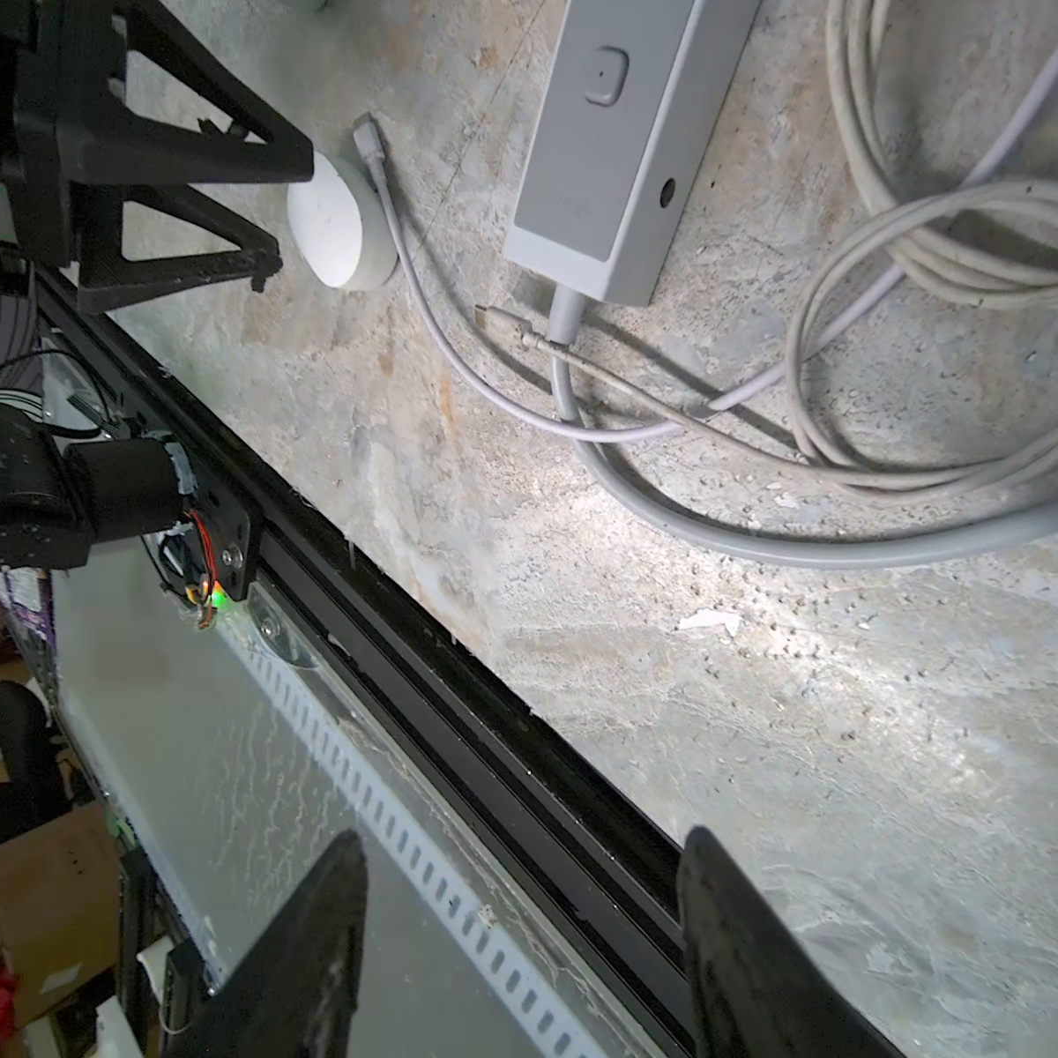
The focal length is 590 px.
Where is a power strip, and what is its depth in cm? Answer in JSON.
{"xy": [644, 60], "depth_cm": 16.0}
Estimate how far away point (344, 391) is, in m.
0.308
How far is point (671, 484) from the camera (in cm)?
20.9
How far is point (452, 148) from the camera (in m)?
0.239
